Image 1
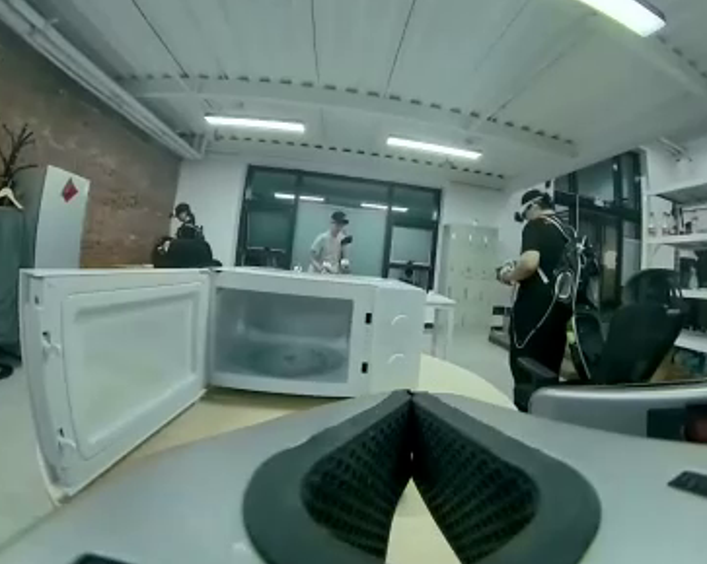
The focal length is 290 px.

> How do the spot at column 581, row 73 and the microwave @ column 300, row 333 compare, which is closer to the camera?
microwave @ column 300, row 333
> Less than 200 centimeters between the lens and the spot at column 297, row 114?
No.
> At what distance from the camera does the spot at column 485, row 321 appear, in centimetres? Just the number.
445
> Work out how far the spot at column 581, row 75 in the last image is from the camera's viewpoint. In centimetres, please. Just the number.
171
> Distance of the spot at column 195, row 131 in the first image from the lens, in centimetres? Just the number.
402
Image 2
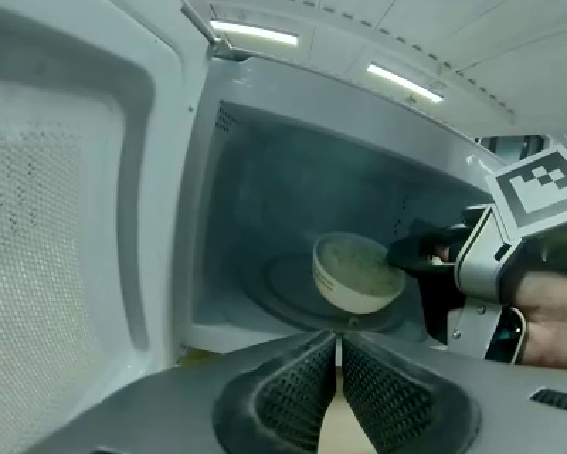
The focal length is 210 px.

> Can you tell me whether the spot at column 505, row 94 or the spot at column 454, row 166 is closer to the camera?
spot at column 454, row 166
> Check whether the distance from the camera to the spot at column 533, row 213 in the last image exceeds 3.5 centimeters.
Yes.
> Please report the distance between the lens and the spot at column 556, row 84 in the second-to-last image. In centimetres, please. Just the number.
195
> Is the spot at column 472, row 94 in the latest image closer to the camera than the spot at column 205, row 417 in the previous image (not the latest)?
No.
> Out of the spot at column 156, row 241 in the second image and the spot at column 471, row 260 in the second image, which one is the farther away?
spot at column 156, row 241 in the second image
